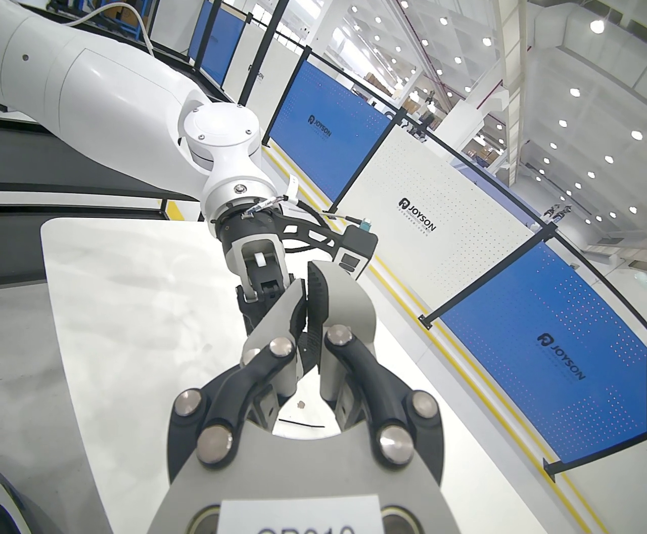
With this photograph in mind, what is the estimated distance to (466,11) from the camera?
8.054 ft

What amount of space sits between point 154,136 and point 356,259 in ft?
0.691

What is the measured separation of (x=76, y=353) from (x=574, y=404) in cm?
175.9

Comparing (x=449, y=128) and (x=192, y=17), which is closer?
(x=192, y=17)

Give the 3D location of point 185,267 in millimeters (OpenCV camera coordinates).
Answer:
(-216, 23, 407)

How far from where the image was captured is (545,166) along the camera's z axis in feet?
12.494

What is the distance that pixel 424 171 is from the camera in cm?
124.5

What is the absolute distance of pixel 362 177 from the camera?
4.667ft

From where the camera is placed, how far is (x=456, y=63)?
343.7cm

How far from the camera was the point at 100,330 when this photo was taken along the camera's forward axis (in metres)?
0.278

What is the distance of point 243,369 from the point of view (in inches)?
2.96

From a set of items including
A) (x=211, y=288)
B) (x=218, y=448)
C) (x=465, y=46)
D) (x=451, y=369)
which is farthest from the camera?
(x=465, y=46)

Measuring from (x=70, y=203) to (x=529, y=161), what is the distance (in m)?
5.547

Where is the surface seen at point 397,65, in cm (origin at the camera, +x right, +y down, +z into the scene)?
(127.6, -298.6, 388.5)

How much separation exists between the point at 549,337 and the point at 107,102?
1.607 m

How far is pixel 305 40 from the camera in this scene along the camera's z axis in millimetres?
3295

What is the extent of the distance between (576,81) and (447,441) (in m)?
3.839

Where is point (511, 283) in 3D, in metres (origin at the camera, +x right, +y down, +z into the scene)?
(0.912, 0.143, 1.134)

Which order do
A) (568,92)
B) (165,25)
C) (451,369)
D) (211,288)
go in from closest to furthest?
(211,288), (451,369), (165,25), (568,92)

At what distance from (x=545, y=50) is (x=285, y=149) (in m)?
3.069

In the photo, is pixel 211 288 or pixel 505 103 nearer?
pixel 211 288

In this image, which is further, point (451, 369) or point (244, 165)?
point (451, 369)

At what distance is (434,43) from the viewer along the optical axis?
340.7 centimetres
